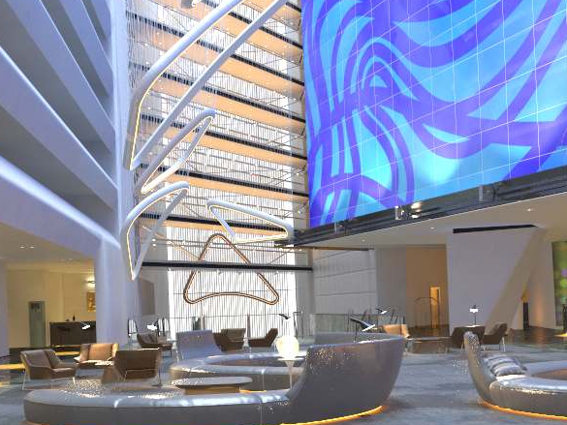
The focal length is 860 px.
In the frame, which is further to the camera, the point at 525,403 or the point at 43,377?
the point at 43,377

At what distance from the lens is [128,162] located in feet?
89.9

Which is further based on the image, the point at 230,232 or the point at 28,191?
the point at 230,232

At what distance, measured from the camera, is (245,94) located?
179 feet

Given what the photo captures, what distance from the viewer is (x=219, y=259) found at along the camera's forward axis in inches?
1975

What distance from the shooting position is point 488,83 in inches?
1122

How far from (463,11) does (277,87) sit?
32203 millimetres

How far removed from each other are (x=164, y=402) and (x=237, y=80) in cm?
4500

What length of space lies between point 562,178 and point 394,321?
775 inches

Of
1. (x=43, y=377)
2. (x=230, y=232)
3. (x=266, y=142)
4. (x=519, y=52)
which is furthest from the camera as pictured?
(x=266, y=142)

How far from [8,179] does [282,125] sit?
44.9 metres

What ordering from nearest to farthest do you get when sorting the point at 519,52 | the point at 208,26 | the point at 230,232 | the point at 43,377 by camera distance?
the point at 43,377, the point at 208,26, the point at 519,52, the point at 230,232

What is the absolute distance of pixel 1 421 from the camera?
11.5 meters

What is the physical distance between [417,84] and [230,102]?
74.5ft

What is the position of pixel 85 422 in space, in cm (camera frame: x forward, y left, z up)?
(1021, 242, -257)

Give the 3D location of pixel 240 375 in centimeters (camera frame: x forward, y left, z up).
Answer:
(1455, 72, -279)

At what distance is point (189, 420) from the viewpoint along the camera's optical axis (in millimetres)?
9930

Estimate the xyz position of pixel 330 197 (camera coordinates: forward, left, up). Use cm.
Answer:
(3931, -211, 63)

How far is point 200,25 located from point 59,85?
726 centimetres

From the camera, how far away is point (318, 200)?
40.6m

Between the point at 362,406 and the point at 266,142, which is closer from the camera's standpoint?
the point at 362,406

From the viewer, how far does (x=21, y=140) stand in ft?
84.1

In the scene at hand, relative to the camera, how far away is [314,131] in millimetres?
41053
